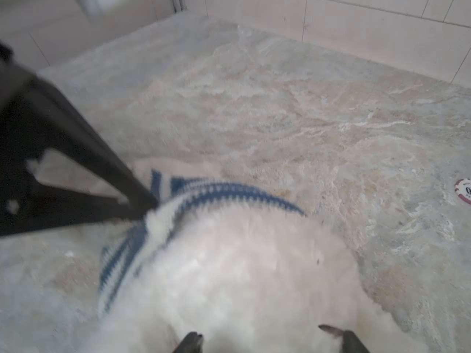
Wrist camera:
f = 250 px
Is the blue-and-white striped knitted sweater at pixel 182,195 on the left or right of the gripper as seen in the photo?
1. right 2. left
2
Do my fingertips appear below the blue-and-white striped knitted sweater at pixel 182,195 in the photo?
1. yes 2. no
1
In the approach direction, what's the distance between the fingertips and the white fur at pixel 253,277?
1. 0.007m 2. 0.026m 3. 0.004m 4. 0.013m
2
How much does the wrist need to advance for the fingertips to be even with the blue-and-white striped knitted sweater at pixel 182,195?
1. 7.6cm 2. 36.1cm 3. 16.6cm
1
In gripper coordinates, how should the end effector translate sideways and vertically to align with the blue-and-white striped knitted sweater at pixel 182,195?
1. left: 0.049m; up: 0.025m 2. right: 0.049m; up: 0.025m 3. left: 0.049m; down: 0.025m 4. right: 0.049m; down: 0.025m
1
